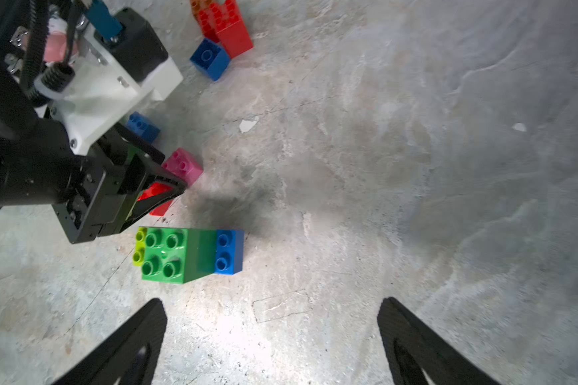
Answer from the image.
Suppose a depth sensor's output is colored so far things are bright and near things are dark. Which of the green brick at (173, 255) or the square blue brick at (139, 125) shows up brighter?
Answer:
the square blue brick
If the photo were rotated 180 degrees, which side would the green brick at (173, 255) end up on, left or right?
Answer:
right
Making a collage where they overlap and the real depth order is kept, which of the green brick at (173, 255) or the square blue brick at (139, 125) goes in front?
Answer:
the green brick
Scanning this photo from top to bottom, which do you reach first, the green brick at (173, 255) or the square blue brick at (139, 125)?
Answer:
the square blue brick
